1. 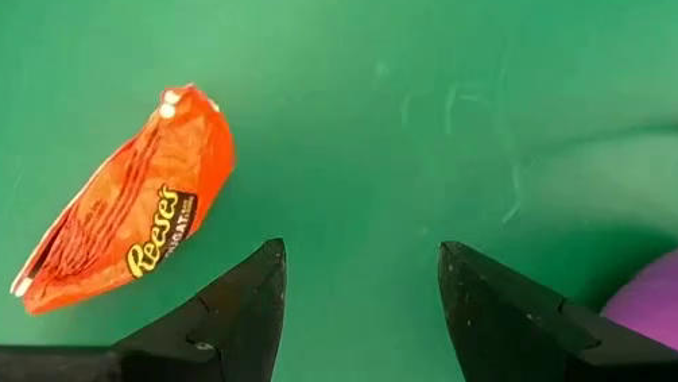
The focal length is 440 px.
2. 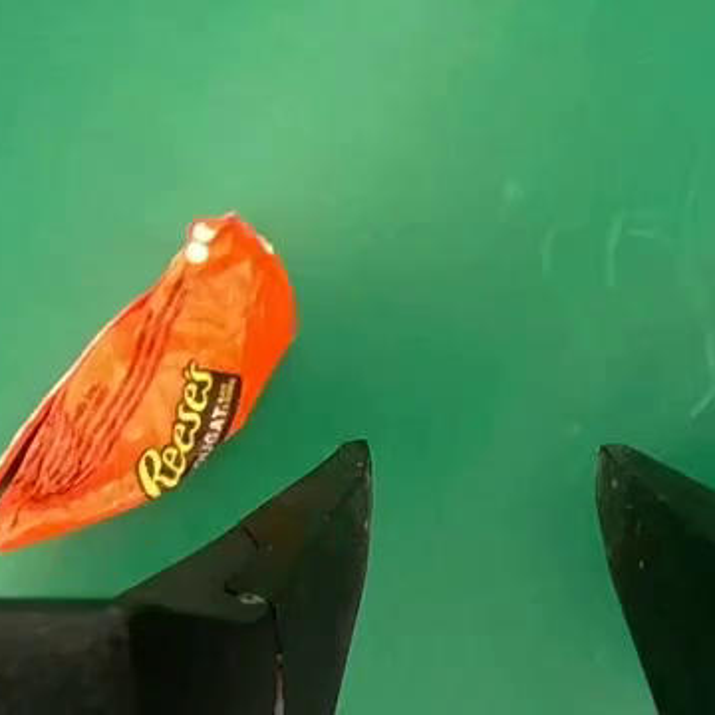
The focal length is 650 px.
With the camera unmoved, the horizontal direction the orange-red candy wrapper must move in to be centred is right.
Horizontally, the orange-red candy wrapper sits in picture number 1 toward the left.
